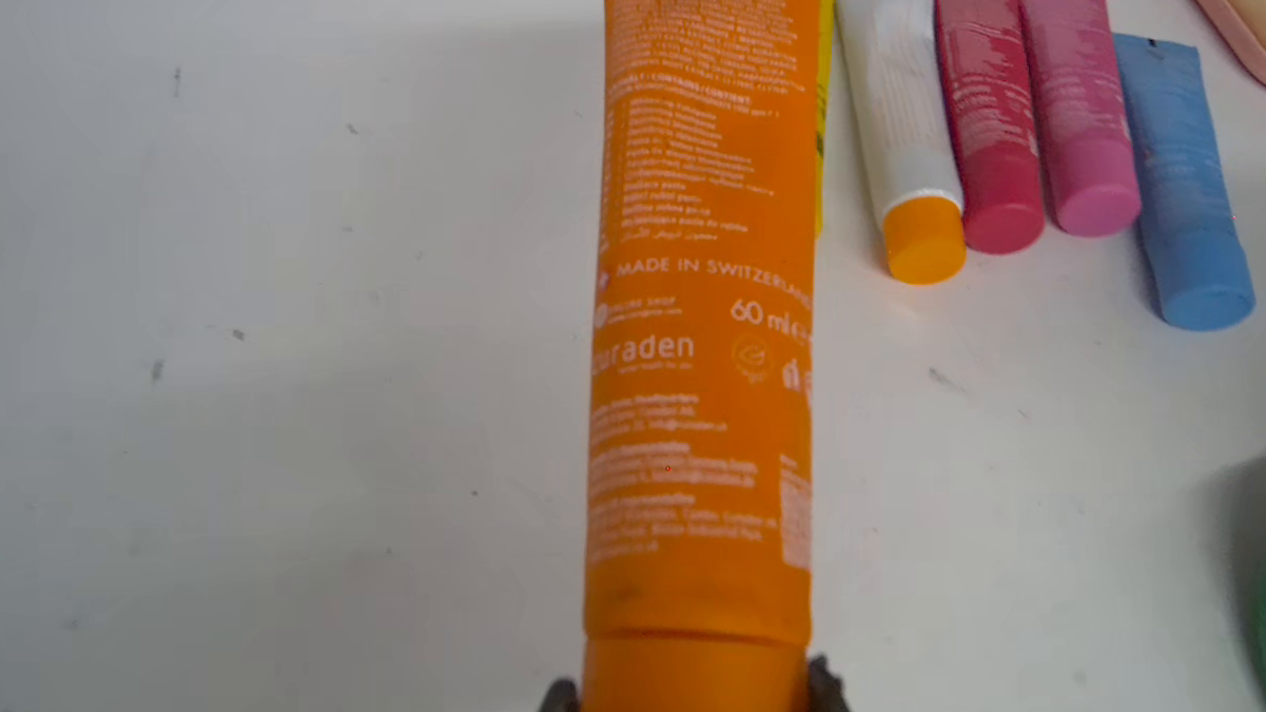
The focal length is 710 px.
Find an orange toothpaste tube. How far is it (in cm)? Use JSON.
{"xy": [702, 299], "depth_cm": 9.8}
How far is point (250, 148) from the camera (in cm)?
27.3
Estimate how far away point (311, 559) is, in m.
0.21
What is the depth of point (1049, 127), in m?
0.29
